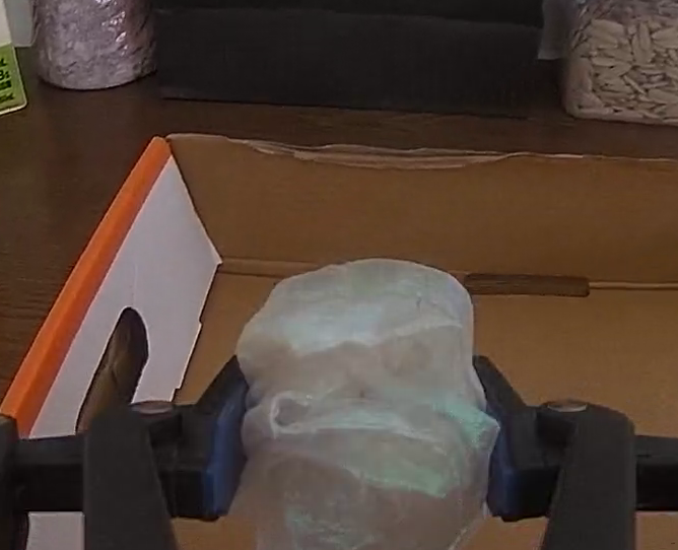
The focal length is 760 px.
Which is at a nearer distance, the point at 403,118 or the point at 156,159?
the point at 156,159

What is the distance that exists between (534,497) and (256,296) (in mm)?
246

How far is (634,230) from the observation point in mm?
321

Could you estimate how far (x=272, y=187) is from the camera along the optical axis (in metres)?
0.32

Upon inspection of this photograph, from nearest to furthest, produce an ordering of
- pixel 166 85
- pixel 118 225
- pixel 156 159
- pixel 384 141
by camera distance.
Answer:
pixel 118 225 → pixel 156 159 → pixel 384 141 → pixel 166 85

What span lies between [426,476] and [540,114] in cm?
41.9

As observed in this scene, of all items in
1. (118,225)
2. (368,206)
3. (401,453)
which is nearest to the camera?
(401,453)

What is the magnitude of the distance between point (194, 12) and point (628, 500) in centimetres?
46.0

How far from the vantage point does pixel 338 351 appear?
119mm

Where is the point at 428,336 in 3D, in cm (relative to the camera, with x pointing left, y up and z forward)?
(-1.4, -1.0, 12.2)

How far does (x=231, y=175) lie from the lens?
32.2cm

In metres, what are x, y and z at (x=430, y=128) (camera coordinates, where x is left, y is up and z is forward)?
(-0.059, 0.093, 0.475)

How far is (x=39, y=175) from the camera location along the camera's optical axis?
0.43m

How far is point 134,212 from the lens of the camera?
0.28 metres

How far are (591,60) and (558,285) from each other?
19.3 centimetres

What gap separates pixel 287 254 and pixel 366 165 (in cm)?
6.0

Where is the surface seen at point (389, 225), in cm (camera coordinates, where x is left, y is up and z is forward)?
(-2.2, 2.1, 33.0)

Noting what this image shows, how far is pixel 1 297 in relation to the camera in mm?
339

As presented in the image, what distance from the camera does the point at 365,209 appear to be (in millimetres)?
326

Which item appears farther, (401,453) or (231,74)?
(231,74)

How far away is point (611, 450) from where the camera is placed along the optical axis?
0.09 meters

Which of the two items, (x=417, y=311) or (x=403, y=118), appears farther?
(x=403, y=118)

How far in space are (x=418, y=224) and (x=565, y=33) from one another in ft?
0.73
